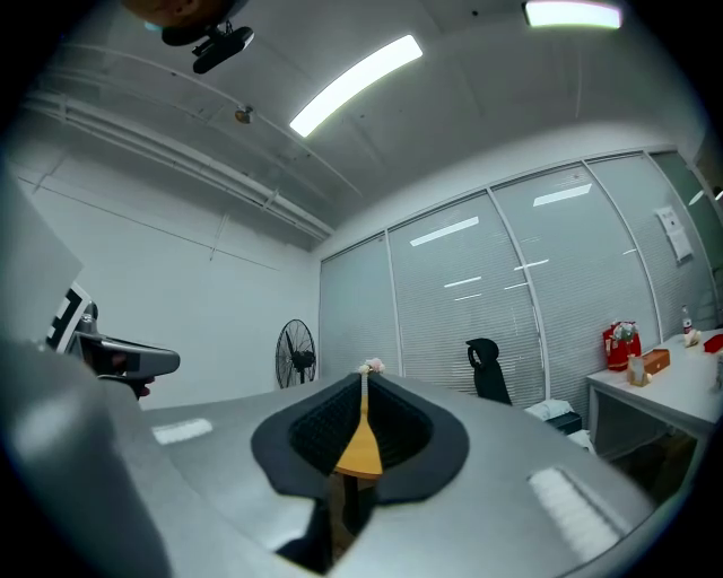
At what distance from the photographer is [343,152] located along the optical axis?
210.8cm

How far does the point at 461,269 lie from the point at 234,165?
10.018 feet

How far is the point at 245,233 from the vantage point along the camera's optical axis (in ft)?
6.281

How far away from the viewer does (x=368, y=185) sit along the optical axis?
225.6 centimetres

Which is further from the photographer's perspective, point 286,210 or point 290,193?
point 290,193

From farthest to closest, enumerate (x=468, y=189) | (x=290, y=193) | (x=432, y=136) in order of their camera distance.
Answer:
(x=290, y=193)
(x=432, y=136)
(x=468, y=189)

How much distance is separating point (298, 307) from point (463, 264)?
6.539 feet

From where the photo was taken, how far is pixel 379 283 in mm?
1784

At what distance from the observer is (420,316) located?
4.709ft

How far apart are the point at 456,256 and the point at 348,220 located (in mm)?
1569

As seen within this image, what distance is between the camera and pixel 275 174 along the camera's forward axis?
2.144 m

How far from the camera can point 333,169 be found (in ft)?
5.756

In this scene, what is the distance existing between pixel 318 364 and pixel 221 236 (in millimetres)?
1976

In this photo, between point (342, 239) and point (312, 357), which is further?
point (342, 239)

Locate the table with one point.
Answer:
[362,446]

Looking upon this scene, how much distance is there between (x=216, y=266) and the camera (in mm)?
1536

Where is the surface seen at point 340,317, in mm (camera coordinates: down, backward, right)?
(357, -2008, -257)

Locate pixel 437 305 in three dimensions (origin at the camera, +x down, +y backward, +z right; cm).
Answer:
(14.7, -136.9, 63.9)
